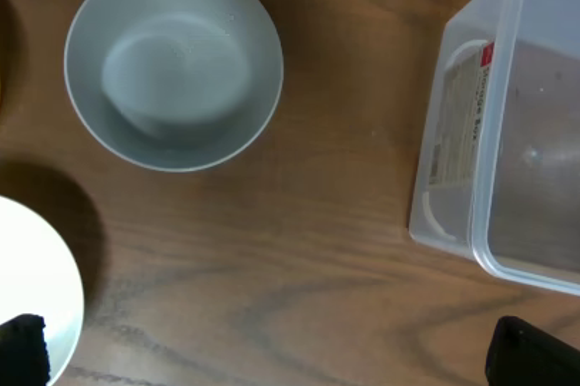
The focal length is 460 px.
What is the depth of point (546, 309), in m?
0.331
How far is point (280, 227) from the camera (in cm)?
30.5
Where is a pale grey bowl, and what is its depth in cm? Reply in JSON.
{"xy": [174, 53], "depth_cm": 30.0}
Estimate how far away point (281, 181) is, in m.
0.307
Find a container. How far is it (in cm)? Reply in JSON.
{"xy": [579, 218], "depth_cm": 33.9}
